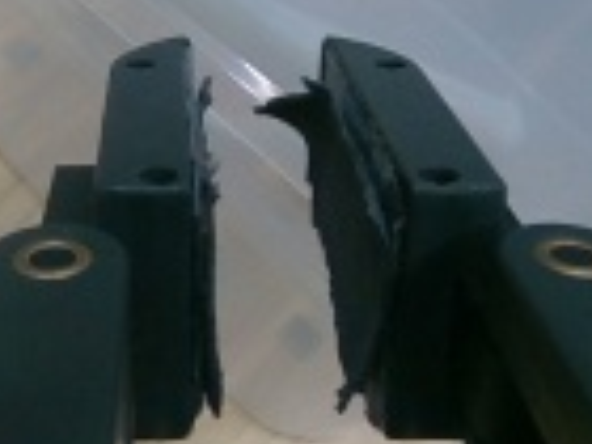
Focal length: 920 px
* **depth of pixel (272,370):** 0.248 m
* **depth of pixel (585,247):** 0.080 m
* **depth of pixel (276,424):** 0.256 m
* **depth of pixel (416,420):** 0.091 m
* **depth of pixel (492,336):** 0.079 m
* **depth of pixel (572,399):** 0.065 m
